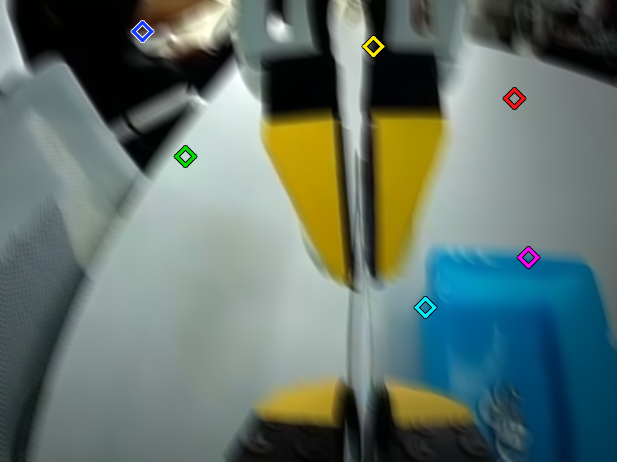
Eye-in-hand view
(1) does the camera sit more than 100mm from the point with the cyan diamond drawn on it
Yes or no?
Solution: Yes.
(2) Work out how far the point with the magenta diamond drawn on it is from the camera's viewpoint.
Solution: Maybe 196mm.
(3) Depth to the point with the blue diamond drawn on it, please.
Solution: Around 509mm.
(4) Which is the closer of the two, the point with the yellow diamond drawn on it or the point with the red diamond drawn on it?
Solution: The point with the yellow diamond drawn on it is closer to the camera.
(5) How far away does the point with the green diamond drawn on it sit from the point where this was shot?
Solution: It's about 350mm away.
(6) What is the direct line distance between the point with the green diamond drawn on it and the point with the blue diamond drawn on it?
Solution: It comes to 358mm.
